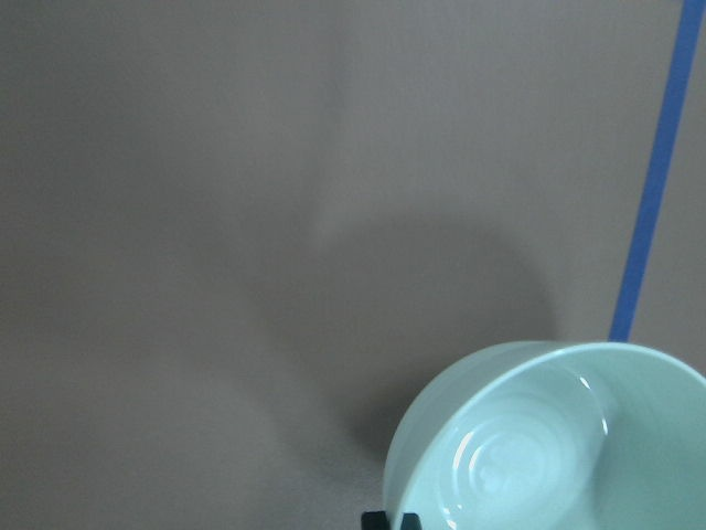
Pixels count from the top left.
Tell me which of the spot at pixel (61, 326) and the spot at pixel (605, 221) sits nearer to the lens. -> the spot at pixel (61, 326)
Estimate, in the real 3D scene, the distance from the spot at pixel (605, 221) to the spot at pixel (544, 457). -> 10.4cm
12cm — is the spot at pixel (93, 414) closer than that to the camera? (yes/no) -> no
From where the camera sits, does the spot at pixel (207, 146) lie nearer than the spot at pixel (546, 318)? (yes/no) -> yes
